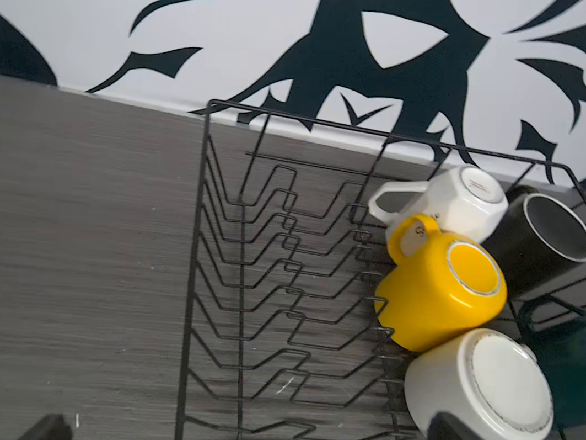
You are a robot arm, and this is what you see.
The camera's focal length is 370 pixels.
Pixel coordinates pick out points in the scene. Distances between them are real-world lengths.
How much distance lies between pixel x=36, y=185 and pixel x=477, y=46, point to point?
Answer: Around 0.579 metres.
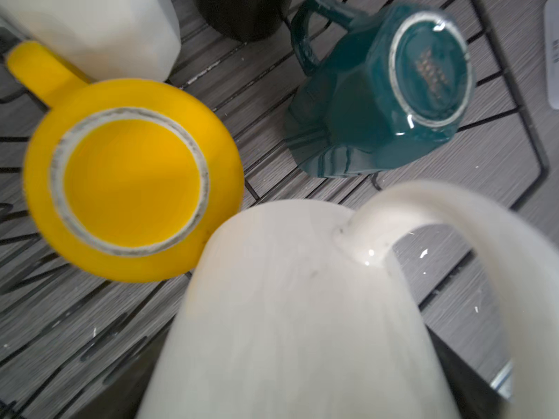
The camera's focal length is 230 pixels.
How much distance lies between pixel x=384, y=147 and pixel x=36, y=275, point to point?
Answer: Around 0.260 metres.
